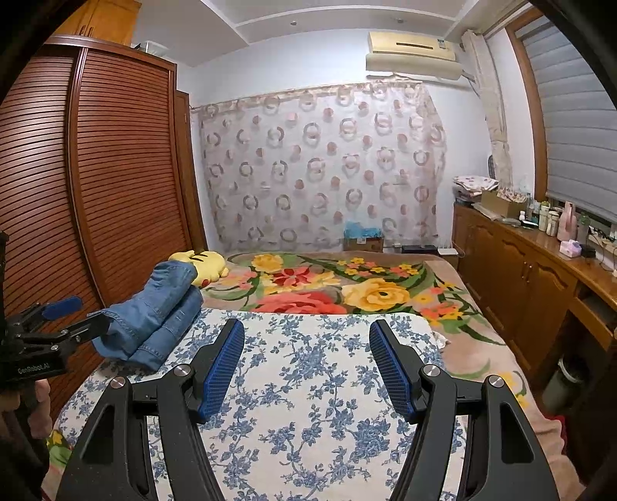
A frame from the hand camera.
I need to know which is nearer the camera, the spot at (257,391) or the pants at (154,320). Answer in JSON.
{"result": "spot at (257,391)"}
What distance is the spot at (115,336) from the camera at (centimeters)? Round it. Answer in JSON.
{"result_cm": 30}
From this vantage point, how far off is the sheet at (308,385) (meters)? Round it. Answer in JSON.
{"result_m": 0.32}
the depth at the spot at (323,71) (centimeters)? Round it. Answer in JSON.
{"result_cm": 161}
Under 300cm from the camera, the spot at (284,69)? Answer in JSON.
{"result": true}
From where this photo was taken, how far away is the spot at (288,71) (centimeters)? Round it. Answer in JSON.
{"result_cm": 164}
